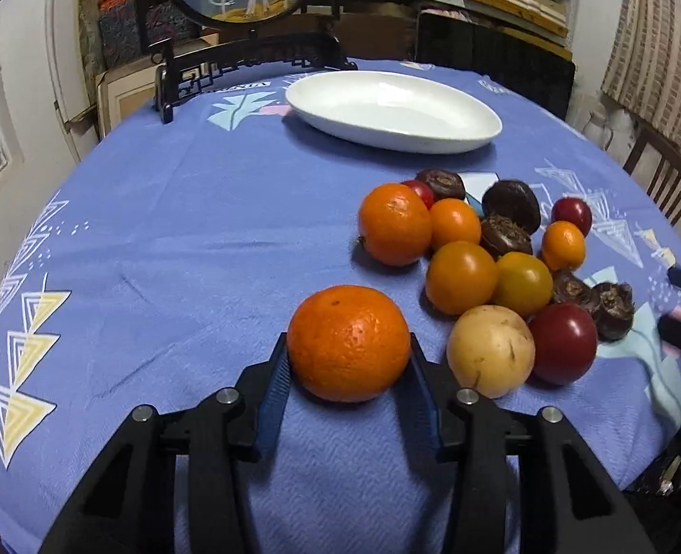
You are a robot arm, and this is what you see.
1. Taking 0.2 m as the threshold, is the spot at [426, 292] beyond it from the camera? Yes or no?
no
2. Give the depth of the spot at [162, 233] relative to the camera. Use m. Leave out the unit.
0.180
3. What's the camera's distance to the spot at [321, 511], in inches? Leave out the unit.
3.2
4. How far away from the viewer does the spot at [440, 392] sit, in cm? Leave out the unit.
7.9
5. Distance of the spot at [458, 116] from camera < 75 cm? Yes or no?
yes
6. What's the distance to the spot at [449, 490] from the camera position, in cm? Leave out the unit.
8.6
